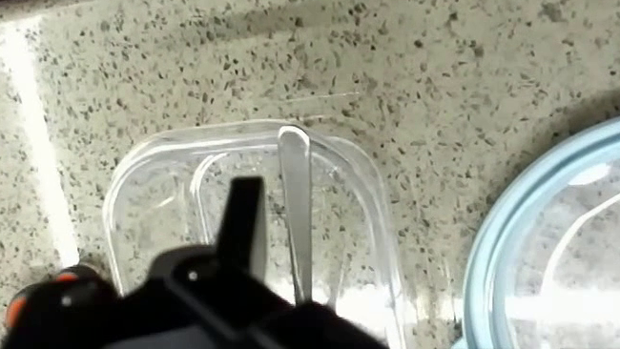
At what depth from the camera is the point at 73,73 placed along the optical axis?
36.9 centimetres

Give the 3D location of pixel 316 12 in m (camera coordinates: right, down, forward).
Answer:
(0.003, -0.074, 0.314)

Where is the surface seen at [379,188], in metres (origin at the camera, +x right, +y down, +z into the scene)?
(0.033, 0.006, 0.329)

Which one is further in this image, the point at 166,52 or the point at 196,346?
the point at 166,52

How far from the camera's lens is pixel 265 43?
12.85 inches

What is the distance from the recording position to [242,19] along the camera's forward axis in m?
0.33

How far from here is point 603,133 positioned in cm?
28.1

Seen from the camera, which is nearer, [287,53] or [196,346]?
[196,346]

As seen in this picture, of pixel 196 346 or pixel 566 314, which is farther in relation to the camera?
pixel 566 314

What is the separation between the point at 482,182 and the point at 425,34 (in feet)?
0.23

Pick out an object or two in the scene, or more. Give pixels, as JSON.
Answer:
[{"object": "clear rectangular container", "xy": [388, 260]}]

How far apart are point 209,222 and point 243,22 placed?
0.10 meters

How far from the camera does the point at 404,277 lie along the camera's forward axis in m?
0.34

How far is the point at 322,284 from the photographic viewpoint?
35.3 centimetres

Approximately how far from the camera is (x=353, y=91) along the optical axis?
0.32 metres

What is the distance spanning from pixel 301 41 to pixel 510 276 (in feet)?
0.47

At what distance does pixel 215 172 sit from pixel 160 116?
40mm

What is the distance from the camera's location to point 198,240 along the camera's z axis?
0.37m
